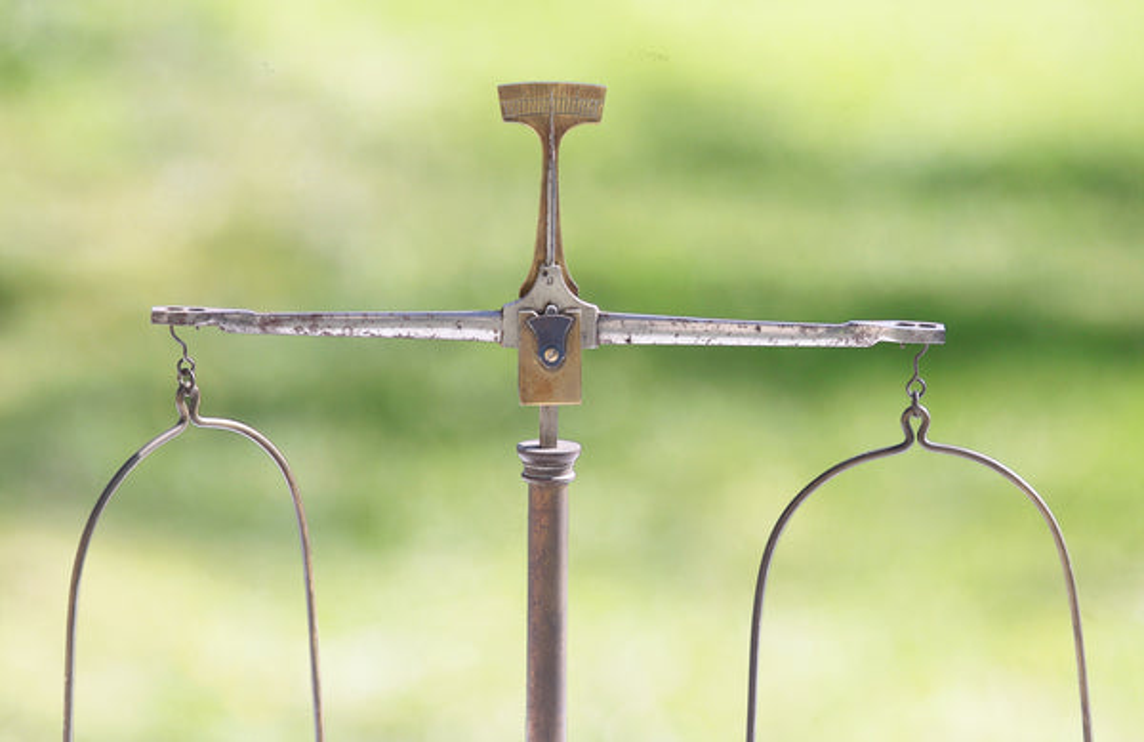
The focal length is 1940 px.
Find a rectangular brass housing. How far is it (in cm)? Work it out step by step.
Location: (544, 376)
Endpoints: (534, 313), (553, 403)
Apparent span = sqrt((553 - 534)^2 + (403 - 313)^2) = 92 px
Actual span ≈ 2.8 cm
Distance = focal length * actual span / apparent span = 1940 * 2.8 / 92 = 59.0 cm
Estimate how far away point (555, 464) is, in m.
0.601
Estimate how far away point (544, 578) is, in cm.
61.0
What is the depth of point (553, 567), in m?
0.610
